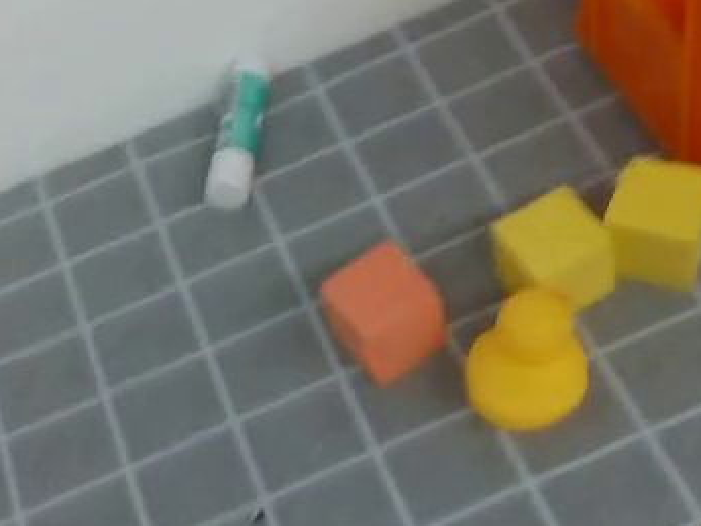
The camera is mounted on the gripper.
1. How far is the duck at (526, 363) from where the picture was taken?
Relative to the camera, the duck at (526, 363) sits at a depth of 47.9 cm.
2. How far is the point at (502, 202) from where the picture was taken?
Relative to the camera, the point at (502, 202) sits at a depth of 56.0 cm.
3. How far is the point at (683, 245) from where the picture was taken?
Relative to the camera, the point at (683, 245) sits at a depth of 49.2 cm.
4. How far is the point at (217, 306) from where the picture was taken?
Relative to the camera, the point at (217, 306) sits at a depth of 55.7 cm.
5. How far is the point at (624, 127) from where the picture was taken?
Relative to the camera, the point at (624, 127) sits at a depth of 57.2 cm.
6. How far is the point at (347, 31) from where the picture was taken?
Relative to the camera, the point at (347, 31) sits at a depth of 62.8 cm.
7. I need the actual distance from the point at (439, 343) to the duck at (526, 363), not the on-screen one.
Taking depth into account, the point at (439, 343) and the duck at (526, 363) are 5.1 cm apart.
